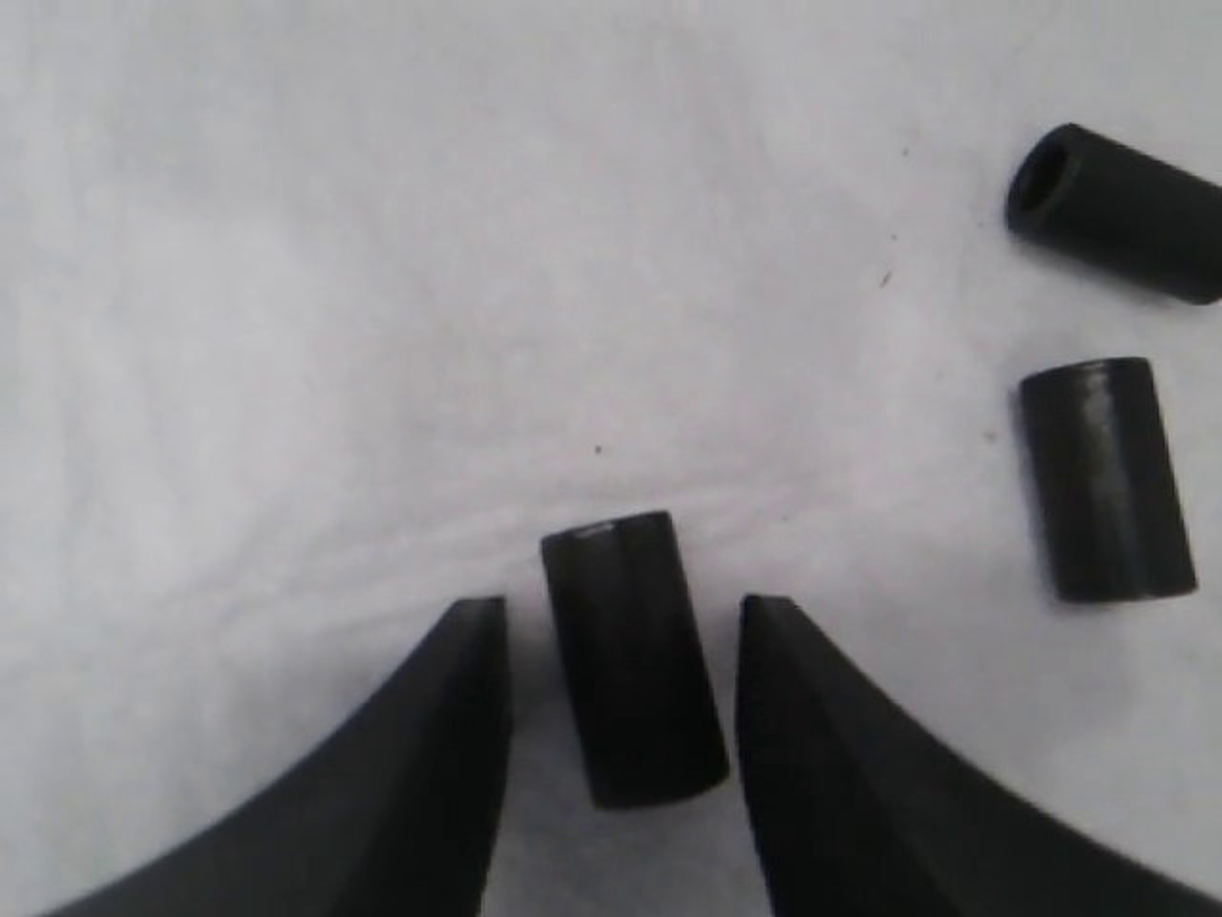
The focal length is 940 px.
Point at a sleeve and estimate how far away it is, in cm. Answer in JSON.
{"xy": [634, 688], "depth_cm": 10.8}
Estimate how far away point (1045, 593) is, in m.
0.132
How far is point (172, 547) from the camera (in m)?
0.110
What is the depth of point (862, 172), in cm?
13.8
